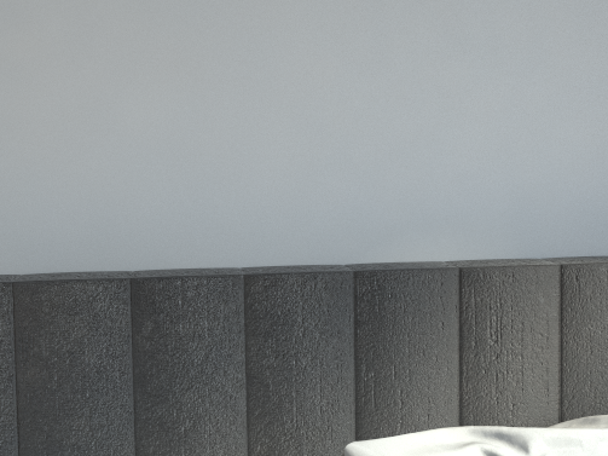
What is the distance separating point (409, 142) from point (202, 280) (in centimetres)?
44

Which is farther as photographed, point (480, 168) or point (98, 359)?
point (480, 168)

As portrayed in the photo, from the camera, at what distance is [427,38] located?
5.93 feet

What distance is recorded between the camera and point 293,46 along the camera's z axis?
1.78 m

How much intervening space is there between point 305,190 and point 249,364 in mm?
323

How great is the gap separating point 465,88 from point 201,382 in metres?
0.67

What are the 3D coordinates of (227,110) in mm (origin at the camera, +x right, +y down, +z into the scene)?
(-125, -194, 1776)

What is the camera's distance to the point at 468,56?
5.97 feet

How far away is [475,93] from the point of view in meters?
1.82

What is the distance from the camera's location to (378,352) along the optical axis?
65.7 inches

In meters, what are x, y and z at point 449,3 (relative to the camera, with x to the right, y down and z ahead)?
(0.25, -0.38, 1.81)

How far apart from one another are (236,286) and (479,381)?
414mm

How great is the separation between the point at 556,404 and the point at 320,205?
51 cm

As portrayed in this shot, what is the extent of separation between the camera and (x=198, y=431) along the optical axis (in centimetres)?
164

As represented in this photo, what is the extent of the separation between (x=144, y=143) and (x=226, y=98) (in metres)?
0.15

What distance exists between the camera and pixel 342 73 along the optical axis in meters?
1.79

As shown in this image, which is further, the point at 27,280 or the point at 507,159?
the point at 507,159

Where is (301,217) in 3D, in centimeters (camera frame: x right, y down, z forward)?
(0, -2, 180)

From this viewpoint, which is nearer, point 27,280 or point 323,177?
point 27,280

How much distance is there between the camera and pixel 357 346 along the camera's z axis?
5.47 ft

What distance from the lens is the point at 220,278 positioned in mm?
1629
